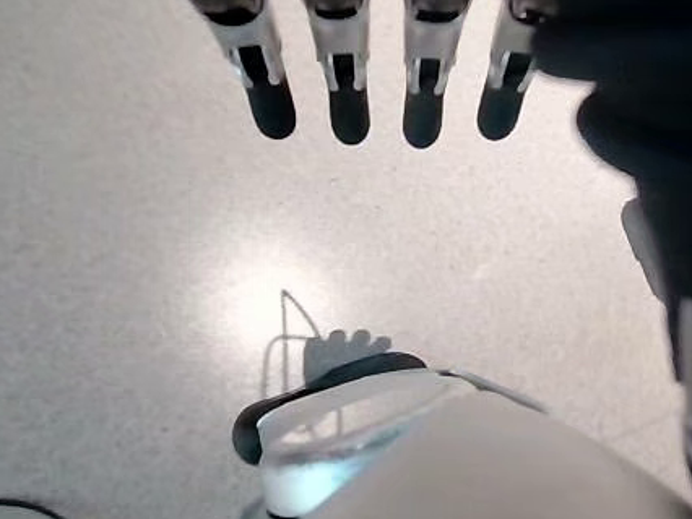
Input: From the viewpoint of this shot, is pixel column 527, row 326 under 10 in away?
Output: No.
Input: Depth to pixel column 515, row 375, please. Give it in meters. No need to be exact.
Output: 0.51
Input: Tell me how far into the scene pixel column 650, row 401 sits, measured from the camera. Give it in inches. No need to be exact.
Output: 20
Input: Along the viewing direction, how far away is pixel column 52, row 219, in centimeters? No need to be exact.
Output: 55
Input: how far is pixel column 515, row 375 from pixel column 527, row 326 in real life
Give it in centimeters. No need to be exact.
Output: 5
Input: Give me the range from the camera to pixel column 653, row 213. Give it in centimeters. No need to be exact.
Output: 7
